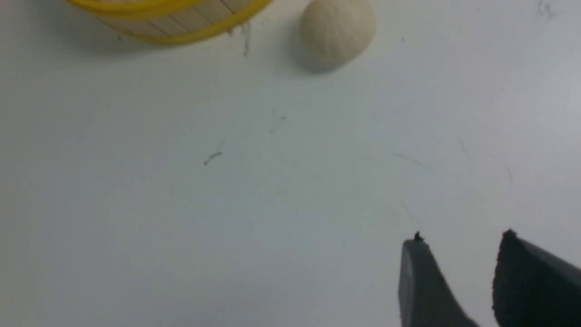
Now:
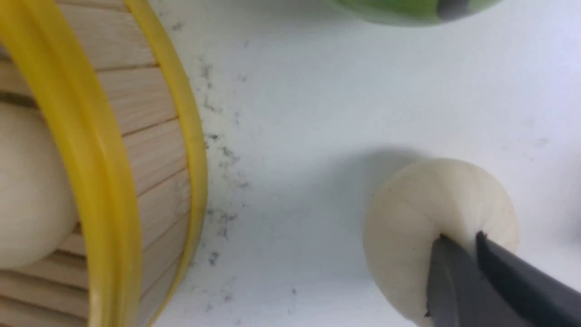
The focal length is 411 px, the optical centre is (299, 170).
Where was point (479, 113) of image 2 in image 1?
out of view
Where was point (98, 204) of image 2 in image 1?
out of view
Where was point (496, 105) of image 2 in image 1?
out of view
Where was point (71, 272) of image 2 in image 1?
out of view
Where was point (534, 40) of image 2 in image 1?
out of view
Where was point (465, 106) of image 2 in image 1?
out of view
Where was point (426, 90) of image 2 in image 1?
out of view
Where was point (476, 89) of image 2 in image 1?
out of view
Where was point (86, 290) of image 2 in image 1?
out of view
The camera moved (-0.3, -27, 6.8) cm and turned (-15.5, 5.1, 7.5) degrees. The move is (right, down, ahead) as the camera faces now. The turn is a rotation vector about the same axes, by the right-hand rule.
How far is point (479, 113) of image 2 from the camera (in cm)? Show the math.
Same point in image 1: out of view, so can't triangulate
Depth ≈ 14.2 cm
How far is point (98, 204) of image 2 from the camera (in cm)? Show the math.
Same point in image 1: out of view, so can't triangulate
Depth ≈ 10.3 cm
